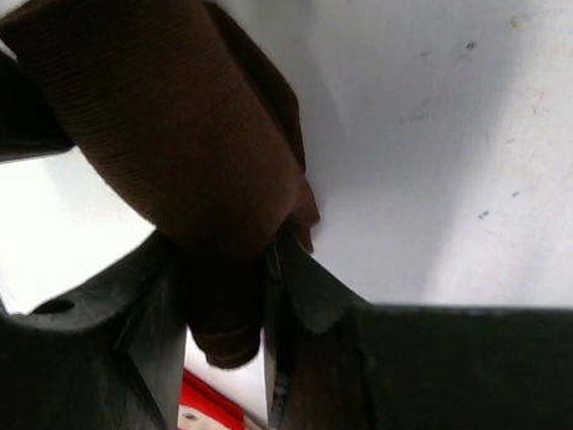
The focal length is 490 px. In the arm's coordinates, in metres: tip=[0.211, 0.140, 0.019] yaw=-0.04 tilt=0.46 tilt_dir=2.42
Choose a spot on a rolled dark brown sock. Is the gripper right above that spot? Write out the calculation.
Rolled dark brown sock: pixel (168, 141)
Spot straight below the gripper: (242, 195)
Offset right in the image ≈ 0.002 m
Offset up in the image ≈ 0.047 m
Image right, in the arm's axes = (cos(yaw), sin(yaw)) = (cos(-0.04), sin(-0.04)) = (0.999, -0.040)
Image up, in the arm's axes = (-sin(yaw), cos(yaw)) = (0.040, 0.999)
Move = offset right × image right + offset up × image up = 0.002 × (0.999, -0.040) + 0.047 × (0.040, 0.999) = (0.004, 0.047) m
New position = tip + move = (0.211, 0.140) + (0.004, 0.047) = (0.215, 0.187) m
Distance to move = √(0.004² + 0.047²) = 0.047 m
Lined up (within 0.02 m)? 0.047 ≥ 0.02, so no
